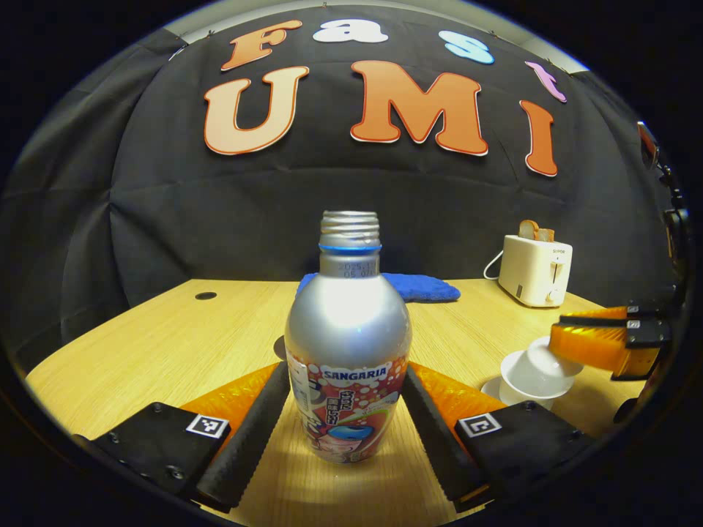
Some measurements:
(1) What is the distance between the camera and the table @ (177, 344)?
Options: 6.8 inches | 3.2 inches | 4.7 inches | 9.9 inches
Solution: 9.9 inches
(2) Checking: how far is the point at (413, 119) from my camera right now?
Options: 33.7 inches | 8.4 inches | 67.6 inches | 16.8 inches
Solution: 16.8 inches
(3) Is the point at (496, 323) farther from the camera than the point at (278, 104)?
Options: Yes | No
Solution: No
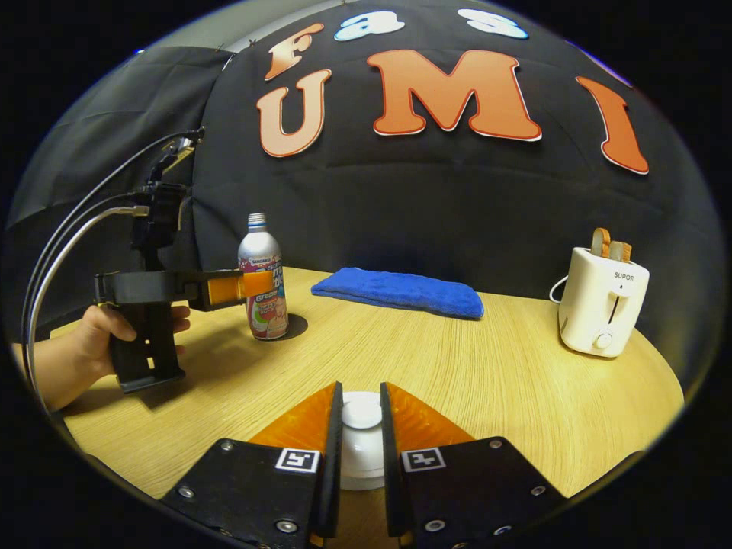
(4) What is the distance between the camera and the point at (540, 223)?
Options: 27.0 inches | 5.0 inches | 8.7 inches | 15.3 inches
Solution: 15.3 inches
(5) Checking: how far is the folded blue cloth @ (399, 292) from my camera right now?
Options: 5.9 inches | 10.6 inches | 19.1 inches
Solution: 19.1 inches
